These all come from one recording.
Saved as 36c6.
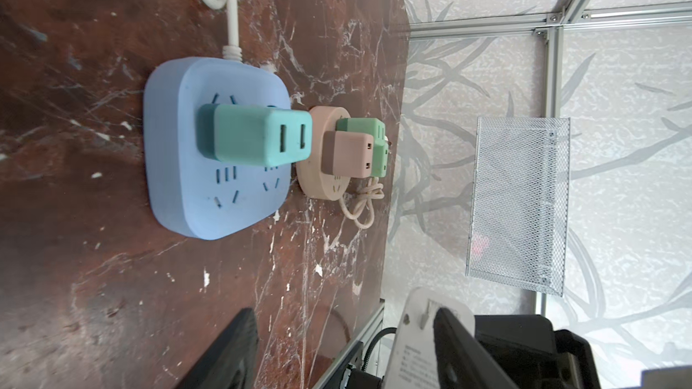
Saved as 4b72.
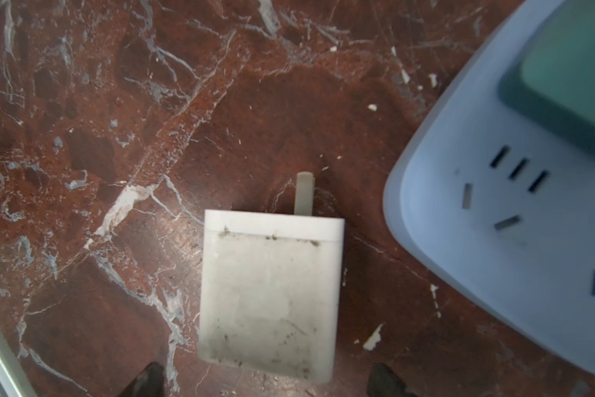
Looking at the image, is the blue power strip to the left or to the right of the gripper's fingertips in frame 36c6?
Left

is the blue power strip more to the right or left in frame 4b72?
Right

